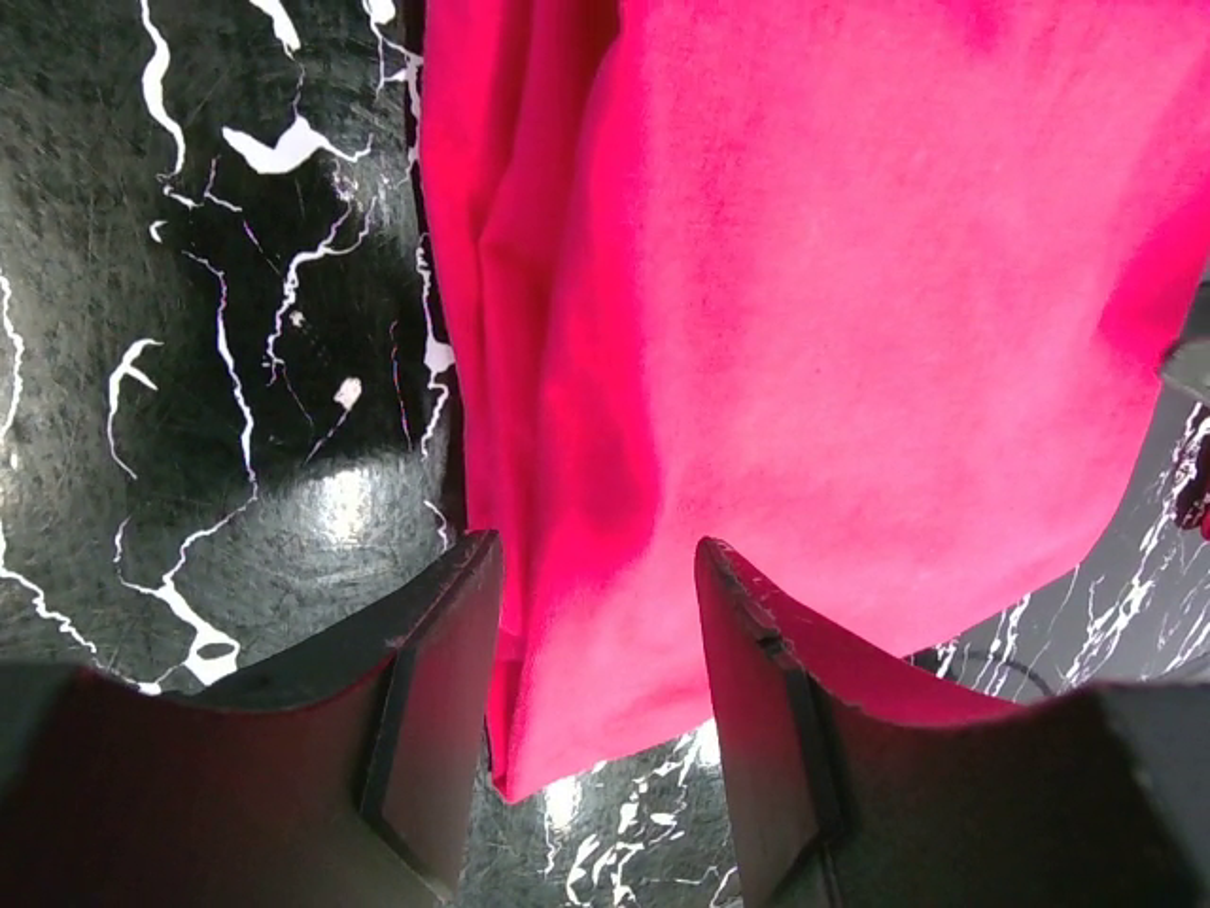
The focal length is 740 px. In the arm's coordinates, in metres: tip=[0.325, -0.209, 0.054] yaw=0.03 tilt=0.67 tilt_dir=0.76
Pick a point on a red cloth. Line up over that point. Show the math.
Red cloth: pixel (817, 284)
Spot straight below the gripper: (580, 539)
Offset right in the picture ≈ 0.058 m
Offset up in the picture ≈ 0.048 m
Picture right, in the arm's axes = (cos(yaw), sin(yaw)) = (cos(0.03), sin(0.03)) = (1.000, 0.030)
Picture up, in the arm's axes = (-sin(yaw), cos(yaw)) = (-0.030, 1.000)
Move = offset right * picture right + offset up * picture up = 0.058 * (1.000, 0.030) + 0.048 * (-0.030, 1.000) = (0.057, 0.050) m
New position = tip + move = (0.325, -0.209) + (0.057, 0.050) = (0.382, -0.159) m
Distance to move = sqrt(0.057^2 + 0.050^2) = 0.076 m
Lined up before moving (within 0.02 m)? 0.076 >= 0.02, so no
